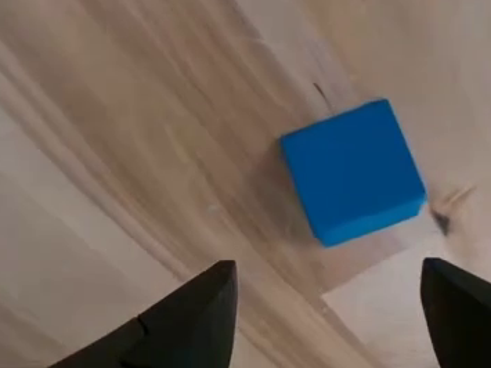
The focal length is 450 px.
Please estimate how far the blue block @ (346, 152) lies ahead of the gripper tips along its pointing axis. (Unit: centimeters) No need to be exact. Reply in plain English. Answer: Projected onto the approach axis, the distance from the fingertips to the blue block @ (346, 152) comes to 2 cm.
